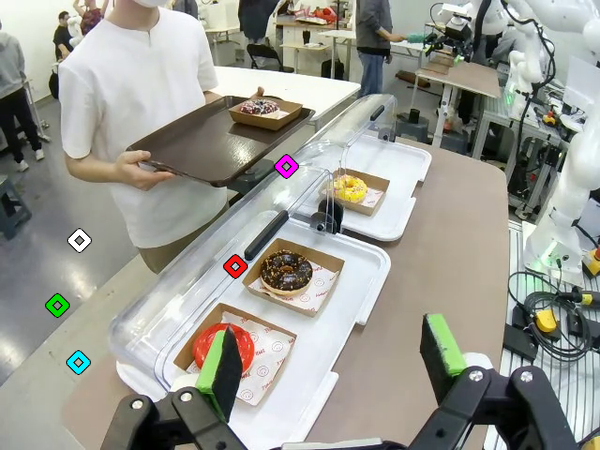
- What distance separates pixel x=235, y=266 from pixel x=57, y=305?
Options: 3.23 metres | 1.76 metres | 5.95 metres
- 1.76 metres
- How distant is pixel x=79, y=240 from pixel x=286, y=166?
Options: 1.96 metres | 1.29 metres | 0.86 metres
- 1.96 metres
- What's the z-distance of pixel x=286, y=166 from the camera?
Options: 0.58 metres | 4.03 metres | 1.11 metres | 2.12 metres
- 0.58 metres
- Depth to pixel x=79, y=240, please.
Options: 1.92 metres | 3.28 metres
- 1.92 metres
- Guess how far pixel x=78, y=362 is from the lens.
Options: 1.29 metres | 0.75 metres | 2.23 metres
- 1.29 metres
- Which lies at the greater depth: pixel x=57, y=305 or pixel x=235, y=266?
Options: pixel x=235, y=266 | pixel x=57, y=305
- pixel x=57, y=305
